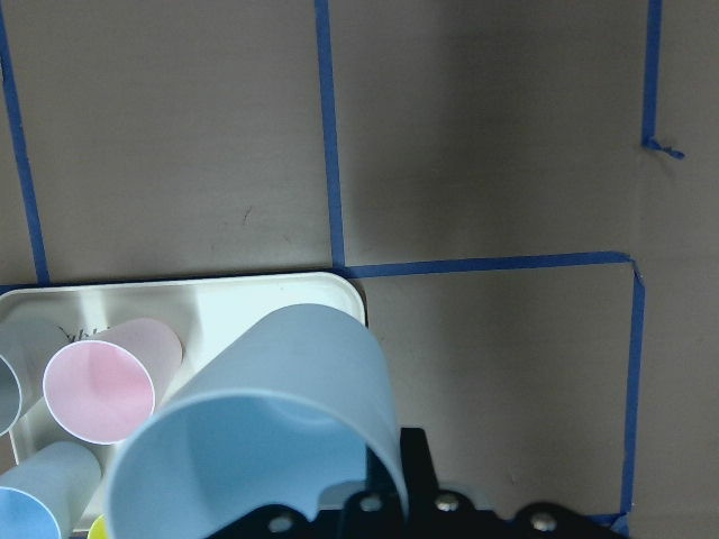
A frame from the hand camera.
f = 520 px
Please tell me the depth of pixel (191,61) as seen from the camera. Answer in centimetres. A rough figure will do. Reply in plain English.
Pixel (191,61) lies at roughly 38 cm from the camera.
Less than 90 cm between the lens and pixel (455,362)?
Yep
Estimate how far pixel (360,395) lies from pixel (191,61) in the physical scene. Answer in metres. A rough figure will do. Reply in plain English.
The segment joining pixel (191,61) and pixel (360,395) has a length of 0.33 m.
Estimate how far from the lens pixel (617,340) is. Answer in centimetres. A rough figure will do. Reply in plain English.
Along the camera's viewing axis, pixel (617,340) is 43 cm out.
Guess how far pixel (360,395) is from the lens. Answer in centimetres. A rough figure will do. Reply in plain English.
Relative to the camera, pixel (360,395) sits at a depth of 14 cm.
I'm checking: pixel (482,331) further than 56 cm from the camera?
Nope
